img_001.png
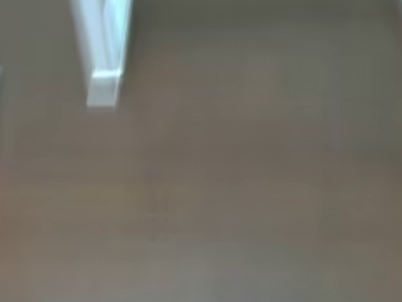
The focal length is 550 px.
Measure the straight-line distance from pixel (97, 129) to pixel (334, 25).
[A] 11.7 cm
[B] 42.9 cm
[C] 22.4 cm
[C] 22.4 cm
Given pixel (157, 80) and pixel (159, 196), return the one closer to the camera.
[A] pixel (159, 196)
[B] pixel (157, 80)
[A] pixel (159, 196)
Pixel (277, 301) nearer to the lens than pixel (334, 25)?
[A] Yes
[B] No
[A] Yes
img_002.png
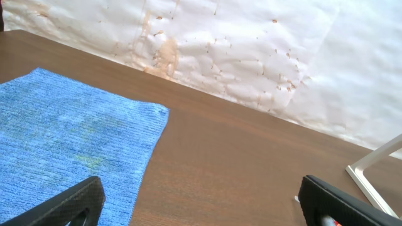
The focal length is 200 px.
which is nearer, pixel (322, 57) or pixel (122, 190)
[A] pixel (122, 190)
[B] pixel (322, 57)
[A] pixel (122, 190)
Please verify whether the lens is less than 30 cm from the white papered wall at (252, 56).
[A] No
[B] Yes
[A] No
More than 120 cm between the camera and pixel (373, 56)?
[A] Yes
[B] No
[B] No
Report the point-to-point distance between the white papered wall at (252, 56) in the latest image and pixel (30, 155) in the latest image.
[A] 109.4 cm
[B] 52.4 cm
[B] 52.4 cm
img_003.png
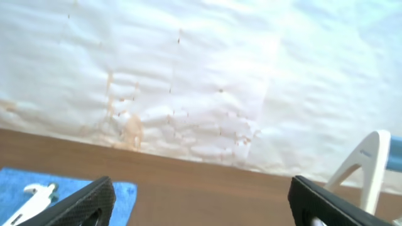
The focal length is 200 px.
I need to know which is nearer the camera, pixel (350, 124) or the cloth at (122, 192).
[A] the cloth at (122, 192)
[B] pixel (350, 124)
[A] the cloth at (122, 192)
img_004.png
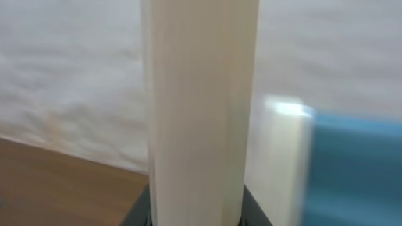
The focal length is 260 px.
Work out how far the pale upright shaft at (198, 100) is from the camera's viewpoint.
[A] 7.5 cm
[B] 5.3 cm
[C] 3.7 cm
[B] 5.3 cm
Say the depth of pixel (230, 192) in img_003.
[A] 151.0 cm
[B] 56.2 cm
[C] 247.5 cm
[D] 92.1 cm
[B] 56.2 cm
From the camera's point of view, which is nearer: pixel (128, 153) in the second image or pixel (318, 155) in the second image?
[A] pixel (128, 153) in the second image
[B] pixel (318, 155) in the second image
[A] pixel (128, 153) in the second image
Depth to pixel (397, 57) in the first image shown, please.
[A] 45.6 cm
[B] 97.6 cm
[A] 45.6 cm
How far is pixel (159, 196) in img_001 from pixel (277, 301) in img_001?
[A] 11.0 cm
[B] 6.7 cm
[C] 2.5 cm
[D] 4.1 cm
[A] 11.0 cm
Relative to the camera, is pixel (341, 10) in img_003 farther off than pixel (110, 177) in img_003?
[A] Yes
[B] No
[A] Yes
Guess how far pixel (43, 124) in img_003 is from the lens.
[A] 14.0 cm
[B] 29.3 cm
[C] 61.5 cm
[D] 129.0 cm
[C] 61.5 cm
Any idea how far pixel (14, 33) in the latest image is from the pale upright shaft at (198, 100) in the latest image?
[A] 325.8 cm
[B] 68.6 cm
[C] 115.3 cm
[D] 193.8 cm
[B] 68.6 cm
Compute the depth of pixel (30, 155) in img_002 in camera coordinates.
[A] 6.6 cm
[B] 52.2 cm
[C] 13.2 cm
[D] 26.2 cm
[D] 26.2 cm
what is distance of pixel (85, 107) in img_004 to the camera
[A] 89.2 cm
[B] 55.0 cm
[B] 55.0 cm
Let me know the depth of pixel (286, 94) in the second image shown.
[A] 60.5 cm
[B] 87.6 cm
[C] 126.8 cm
[A] 60.5 cm
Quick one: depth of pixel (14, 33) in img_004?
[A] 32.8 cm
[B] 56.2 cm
[B] 56.2 cm
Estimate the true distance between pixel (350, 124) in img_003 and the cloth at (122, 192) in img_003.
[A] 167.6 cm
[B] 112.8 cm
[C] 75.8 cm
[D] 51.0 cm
[C] 75.8 cm
